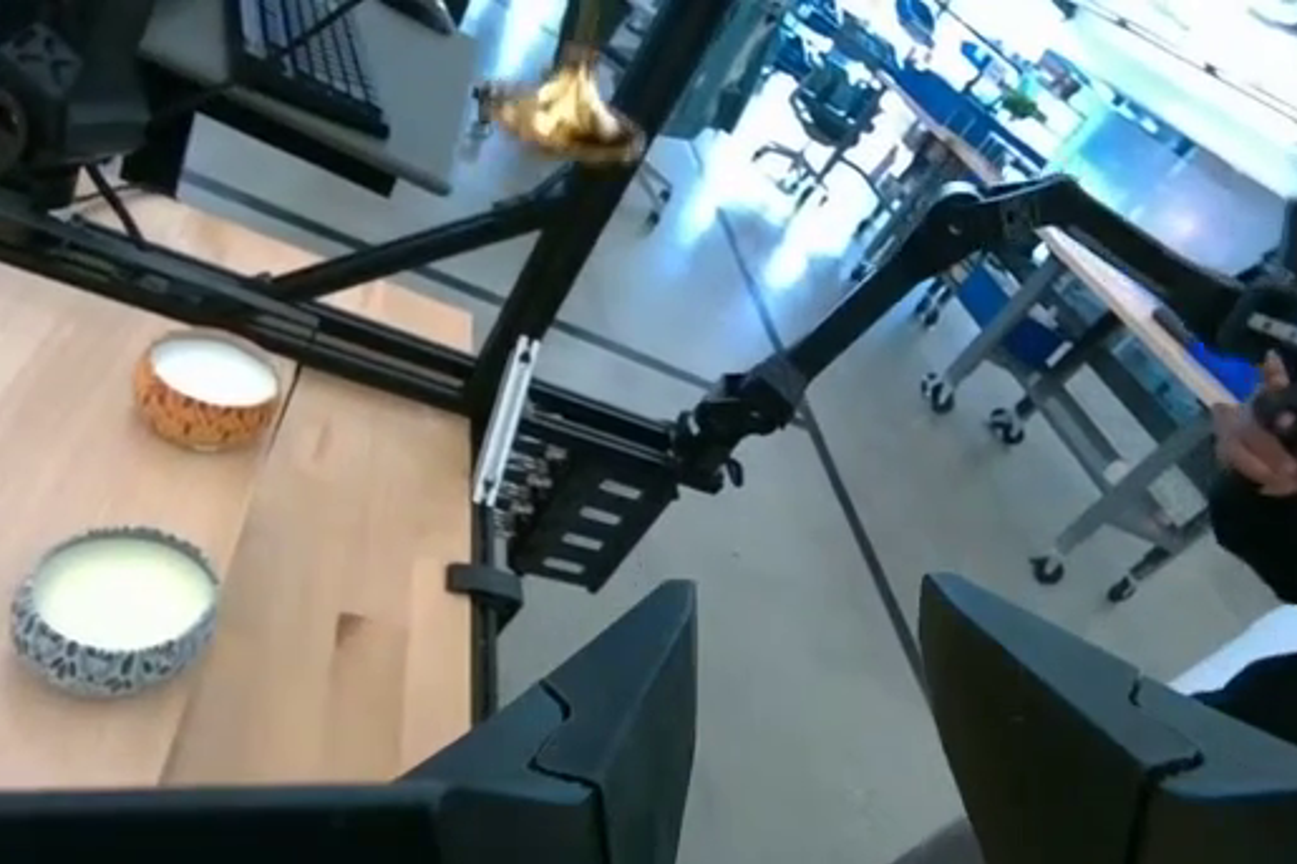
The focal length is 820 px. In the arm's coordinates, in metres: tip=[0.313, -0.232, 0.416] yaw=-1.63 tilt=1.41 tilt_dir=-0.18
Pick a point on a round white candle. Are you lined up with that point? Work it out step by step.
Round white candle: pixel (124, 590)
Going straight down, the gripper lands: below the image
Error right in the image: about -0.122 m
Error up in the image: about 0.151 m
Image right, in the arm's axes = (cos(yaw), sin(yaw)) = (cos(-1.63), sin(-1.63)) = (-0.059, -0.998)
Image up, in the arm's axes = (-sin(yaw), cos(yaw)) = (0.998, -0.059)
Move = error right * image right + error up * image up = -0.122 * (-0.059, -0.998) + 0.151 * (0.998, -0.059) = (0.158, 0.113) m
Goal = tip + move = (0.313, -0.232) + (0.158, 0.113) = (0.471, -0.119) m
Length of the move = sqrt(0.158^2 + 0.113^2) = 0.194 m
Lined up (within 0.02 m)? 0.194 >= 0.02, so no
